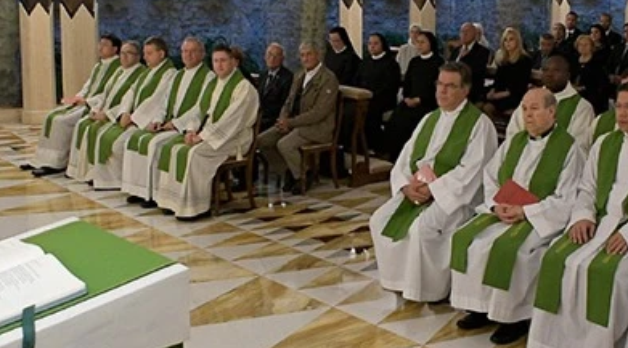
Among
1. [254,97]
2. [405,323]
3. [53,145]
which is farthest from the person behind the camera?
[53,145]

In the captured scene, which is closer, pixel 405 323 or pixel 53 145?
pixel 405 323

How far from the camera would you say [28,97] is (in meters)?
15.1

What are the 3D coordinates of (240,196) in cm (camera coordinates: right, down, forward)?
(-67, 20, 984)

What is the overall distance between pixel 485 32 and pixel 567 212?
15.3m

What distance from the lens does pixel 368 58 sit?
11902 millimetres

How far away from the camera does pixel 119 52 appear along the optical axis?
11.6m

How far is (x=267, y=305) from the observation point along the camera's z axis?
6.48 m

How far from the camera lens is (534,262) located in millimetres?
5660

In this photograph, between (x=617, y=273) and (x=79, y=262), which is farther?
(x=617, y=273)

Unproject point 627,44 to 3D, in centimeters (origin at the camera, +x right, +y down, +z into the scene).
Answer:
(375, -155, 1290)

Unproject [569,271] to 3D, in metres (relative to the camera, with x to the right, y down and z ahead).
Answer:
(1.23, 0.47, 5.18)

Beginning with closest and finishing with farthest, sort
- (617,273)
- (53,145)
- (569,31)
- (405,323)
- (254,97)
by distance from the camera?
(617,273)
(405,323)
(254,97)
(53,145)
(569,31)

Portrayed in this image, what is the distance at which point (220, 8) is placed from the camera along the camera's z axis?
57.3 feet

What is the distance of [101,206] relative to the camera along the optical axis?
9.62 m

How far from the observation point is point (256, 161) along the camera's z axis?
1041 centimetres

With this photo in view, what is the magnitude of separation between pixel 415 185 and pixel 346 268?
110 cm

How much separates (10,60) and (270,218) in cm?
836

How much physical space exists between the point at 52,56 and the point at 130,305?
1306 centimetres

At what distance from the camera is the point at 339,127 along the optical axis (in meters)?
10.2

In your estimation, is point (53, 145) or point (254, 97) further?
point (53, 145)

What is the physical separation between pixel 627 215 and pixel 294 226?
11.9ft

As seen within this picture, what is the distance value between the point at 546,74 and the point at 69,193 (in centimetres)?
475
